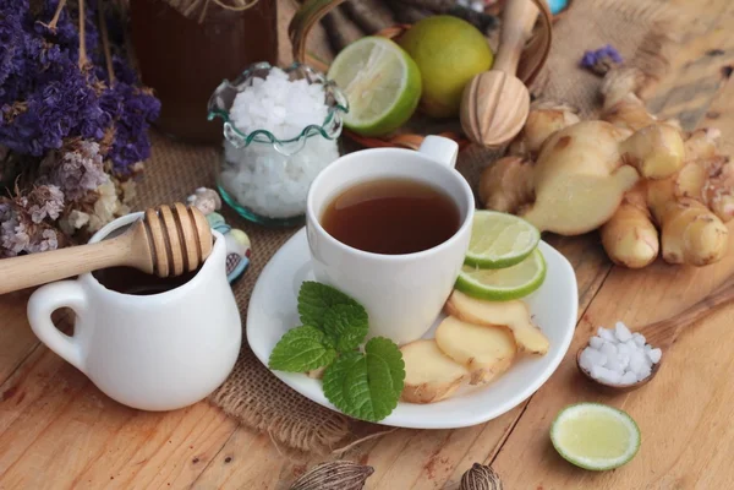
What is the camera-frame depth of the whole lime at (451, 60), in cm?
69.3
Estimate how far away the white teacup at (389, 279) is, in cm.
54.5
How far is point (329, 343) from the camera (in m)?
0.545
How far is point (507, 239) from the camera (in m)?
0.587
